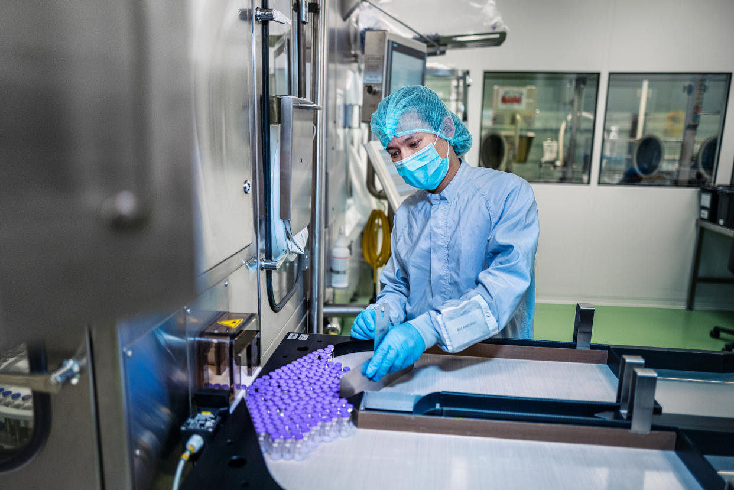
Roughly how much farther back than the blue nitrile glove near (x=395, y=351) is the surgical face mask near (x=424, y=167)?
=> The surgical face mask near (x=424, y=167) sits 0.35 m further back.
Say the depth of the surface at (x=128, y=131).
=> Its depth is about 0.96 m.
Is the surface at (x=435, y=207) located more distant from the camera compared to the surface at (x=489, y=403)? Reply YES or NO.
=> YES.
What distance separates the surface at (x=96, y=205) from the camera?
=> 0.94 m or so.
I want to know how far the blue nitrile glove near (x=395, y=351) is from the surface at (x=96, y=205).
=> Looks like 0.66 m.
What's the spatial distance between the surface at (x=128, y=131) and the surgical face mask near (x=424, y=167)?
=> It comes to 0.88 m.
